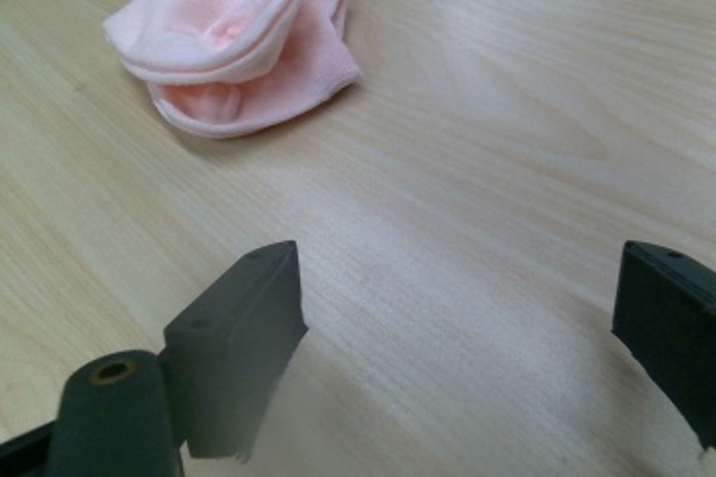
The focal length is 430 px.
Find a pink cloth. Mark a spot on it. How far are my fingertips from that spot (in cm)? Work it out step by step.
Where the fingertips would meet: at (454, 271), depth ≈ 11.2 cm
Pink cloth: at (241, 62), depth ≈ 14.1 cm
Forward = object depth - fingertip depth = 14.1 - 11.2 = 2.9 cm
Right of the fingertips ≈ -6.8 cm
Down from the fingertips ≈ -6.7 cm
Total distance = sqrt(forward^2 + right^2 + down^2) = sqrt(2.9^2 + (-6.8)^2 + (-6.7)^2) = 10.0 cm
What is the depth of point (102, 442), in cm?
4.8
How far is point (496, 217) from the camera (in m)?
0.13
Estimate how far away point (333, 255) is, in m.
0.13
